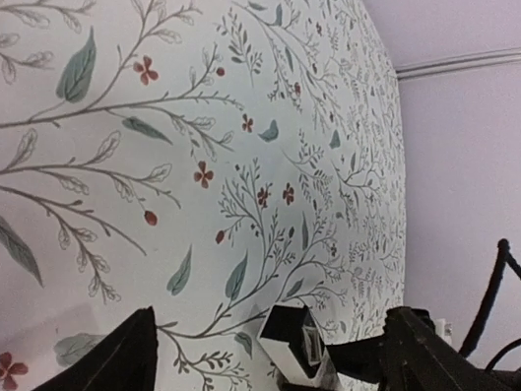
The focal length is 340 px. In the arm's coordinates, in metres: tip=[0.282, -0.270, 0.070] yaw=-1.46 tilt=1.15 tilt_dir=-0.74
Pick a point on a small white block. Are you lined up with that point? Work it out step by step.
Small white block: at (294, 346)
Going straight down, the gripper lands at: (134, 295)
Offset right in the picture ≈ 0.079 m
Offset up in the picture ≈ -0.038 m
Picture right, in the arm's axes = (cos(yaw), sin(yaw)) = (cos(-1.46), sin(-1.46)) = (0.111, -0.994)
Picture up, in the arm's axes = (-sin(yaw), cos(yaw)) = (0.994, 0.111)
Move = offset right × picture right + offset up × picture up = 0.079 × (0.111, -0.994) + (-0.038) × (0.994, 0.111) = (-0.029, -0.083) m
New position = tip + move = (0.282, -0.270) + (-0.029, -0.083) = (0.253, -0.353) m
Length of the move = √((-0.029)² + (-0.083)²) = 0.088 m
Lined up (within 0.02 m)? 0.088 ≥ 0.02, so no
